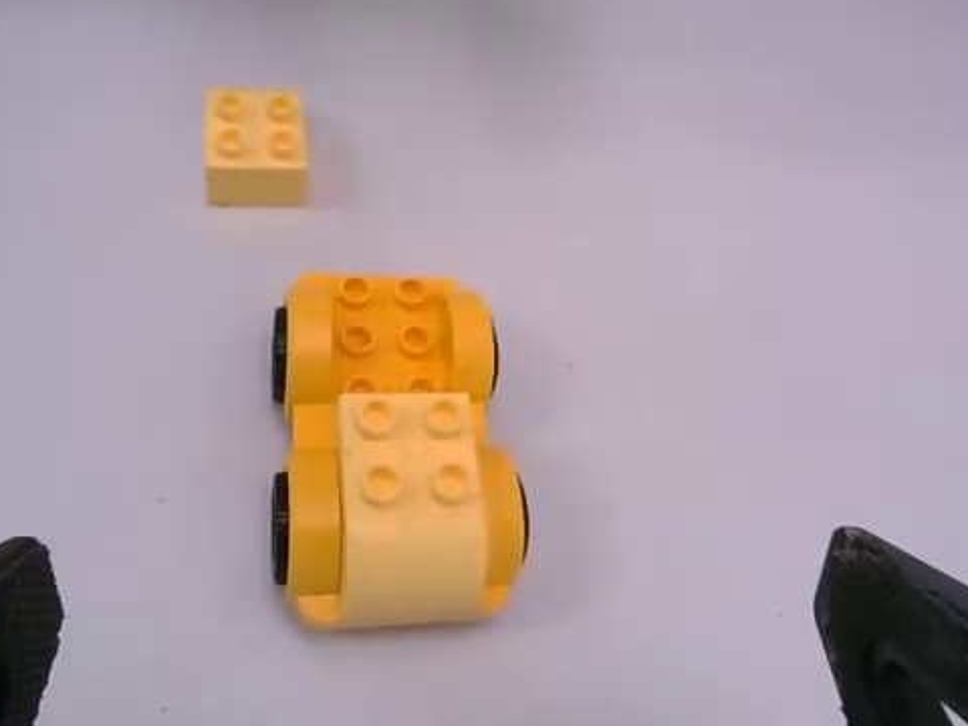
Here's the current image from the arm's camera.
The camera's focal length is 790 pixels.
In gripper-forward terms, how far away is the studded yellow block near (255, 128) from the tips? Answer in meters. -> 0.182m
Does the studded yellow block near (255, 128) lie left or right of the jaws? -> left
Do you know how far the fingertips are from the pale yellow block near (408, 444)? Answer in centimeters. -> 8.6cm
